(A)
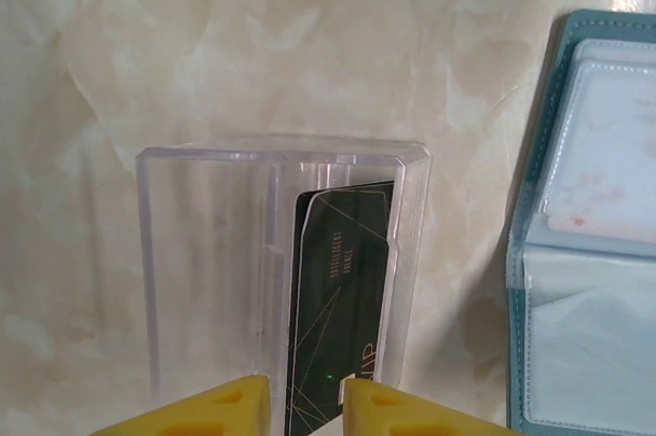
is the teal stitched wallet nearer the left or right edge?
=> right
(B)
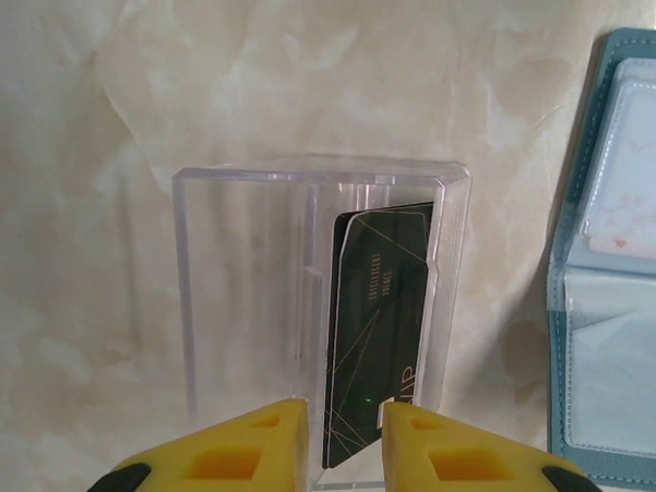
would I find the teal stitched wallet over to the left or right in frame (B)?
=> right
